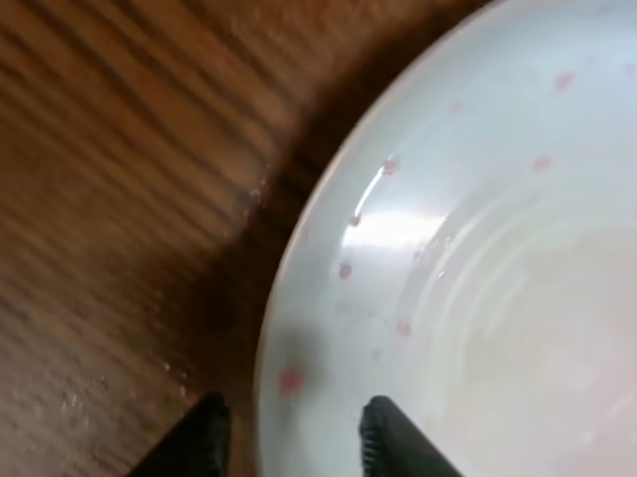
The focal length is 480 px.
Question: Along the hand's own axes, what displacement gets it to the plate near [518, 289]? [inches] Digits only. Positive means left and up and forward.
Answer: [-2.2, +0.4, +1.3]

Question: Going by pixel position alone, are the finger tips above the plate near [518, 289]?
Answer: no

